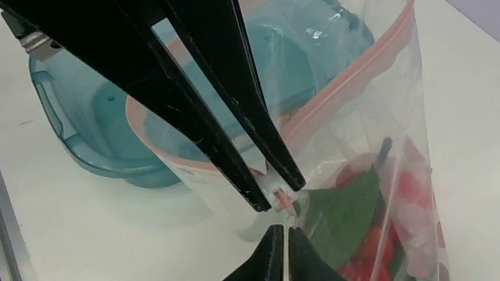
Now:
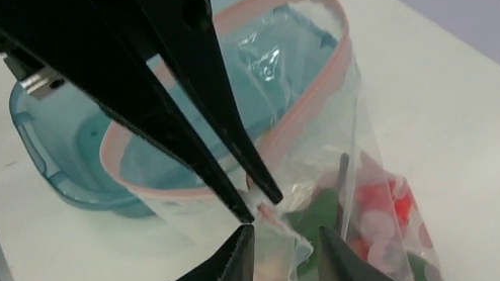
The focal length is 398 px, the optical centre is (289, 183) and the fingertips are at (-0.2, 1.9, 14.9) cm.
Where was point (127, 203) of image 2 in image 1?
[141, 172]
